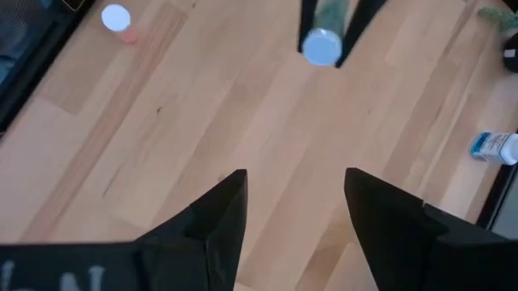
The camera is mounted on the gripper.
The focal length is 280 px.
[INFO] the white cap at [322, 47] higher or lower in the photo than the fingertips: Higher.
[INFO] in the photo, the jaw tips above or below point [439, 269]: Above.
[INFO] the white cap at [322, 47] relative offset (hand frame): Right: 2.3 centimeters / up: 4.6 centimeters / forward: 10.5 centimeters.
